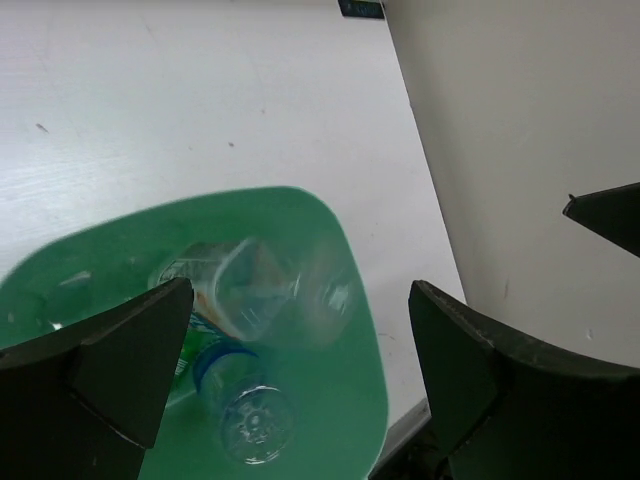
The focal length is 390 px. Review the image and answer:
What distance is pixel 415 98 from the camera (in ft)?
2.490

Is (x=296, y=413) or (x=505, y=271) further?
(x=505, y=271)

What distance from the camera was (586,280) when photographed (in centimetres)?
65.4

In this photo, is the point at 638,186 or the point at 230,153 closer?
the point at 638,186

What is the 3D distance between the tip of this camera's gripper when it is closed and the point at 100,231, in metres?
0.107

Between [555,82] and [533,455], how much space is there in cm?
69.1

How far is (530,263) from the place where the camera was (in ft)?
2.354

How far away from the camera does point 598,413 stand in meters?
0.050

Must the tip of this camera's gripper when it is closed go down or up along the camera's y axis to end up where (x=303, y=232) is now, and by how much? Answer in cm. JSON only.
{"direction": "up", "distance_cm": 2.5}

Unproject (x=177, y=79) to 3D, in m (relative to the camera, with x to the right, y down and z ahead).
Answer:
(-0.165, -0.201, 0.477)

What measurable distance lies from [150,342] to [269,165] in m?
0.448

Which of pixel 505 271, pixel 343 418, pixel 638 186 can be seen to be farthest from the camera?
pixel 505 271

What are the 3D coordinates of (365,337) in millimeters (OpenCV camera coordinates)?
(38, 68, 283)

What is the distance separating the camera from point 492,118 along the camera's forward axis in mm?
687

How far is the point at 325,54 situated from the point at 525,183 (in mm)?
406

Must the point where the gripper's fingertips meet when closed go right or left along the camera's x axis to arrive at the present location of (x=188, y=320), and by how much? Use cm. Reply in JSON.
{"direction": "left", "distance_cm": 4.1}

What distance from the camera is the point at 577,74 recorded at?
57.6 cm

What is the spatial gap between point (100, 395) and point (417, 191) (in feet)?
2.255

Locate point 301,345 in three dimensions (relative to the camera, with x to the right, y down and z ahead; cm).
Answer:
(-0.9, 8.4, 32.5)

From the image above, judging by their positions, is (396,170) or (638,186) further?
(396,170)

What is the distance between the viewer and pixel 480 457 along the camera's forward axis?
0.085 m

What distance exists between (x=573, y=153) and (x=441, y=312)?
2.114 feet

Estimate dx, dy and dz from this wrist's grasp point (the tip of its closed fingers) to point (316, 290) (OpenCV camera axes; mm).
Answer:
(8, 19, 152)

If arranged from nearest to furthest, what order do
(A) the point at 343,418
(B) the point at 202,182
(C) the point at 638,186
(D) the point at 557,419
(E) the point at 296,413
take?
(D) the point at 557,419, (C) the point at 638,186, (A) the point at 343,418, (E) the point at 296,413, (B) the point at 202,182

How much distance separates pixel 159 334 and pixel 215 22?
51.4cm

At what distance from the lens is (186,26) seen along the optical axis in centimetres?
49.0

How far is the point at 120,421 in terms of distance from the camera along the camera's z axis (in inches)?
3.83
